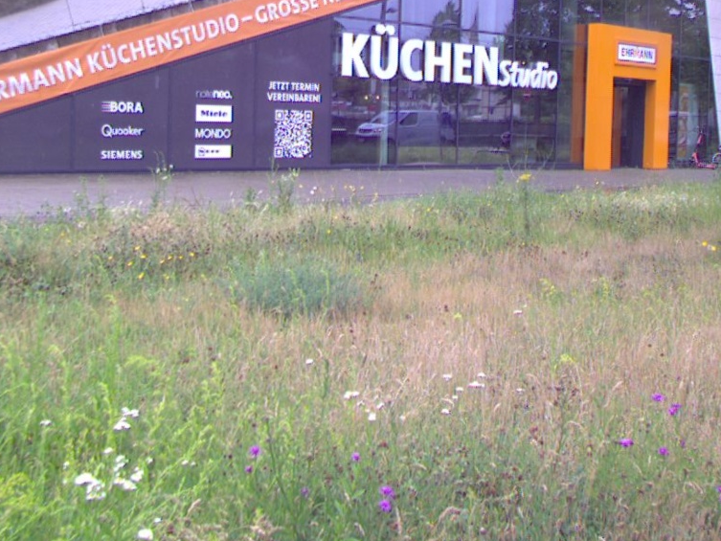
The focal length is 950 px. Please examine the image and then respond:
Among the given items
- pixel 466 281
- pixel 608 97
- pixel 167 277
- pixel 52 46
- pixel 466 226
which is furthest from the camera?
pixel 608 97

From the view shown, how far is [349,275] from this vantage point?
21.7 ft

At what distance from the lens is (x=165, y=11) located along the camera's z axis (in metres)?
18.0

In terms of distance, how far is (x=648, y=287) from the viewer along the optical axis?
23.5ft

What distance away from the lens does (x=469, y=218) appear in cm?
1149

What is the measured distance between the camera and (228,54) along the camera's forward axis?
18999mm

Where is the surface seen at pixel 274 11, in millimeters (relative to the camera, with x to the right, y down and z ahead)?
(-1822, -5246, 19528)

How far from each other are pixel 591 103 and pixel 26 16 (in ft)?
50.6

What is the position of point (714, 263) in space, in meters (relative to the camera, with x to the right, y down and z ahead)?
(3.03, -0.07, 8.31)

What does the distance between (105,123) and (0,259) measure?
11498mm

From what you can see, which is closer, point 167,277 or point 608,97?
point 167,277

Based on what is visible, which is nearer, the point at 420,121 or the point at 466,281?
the point at 466,281

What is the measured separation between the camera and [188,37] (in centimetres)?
1835

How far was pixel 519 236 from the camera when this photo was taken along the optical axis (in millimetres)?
9958

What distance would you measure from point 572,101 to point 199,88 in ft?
40.2

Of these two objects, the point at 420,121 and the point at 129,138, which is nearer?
the point at 129,138

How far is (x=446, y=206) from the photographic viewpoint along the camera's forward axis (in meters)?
11.7

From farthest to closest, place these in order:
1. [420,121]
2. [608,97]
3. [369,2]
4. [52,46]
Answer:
[420,121] > [608,97] > [369,2] > [52,46]

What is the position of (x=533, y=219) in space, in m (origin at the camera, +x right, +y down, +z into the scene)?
(2.04, -0.59, 11.33)

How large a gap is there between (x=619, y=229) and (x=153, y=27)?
426 inches

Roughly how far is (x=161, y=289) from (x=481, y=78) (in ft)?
60.2

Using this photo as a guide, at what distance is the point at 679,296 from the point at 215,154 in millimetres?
13704

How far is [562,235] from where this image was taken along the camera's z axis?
10.3 metres
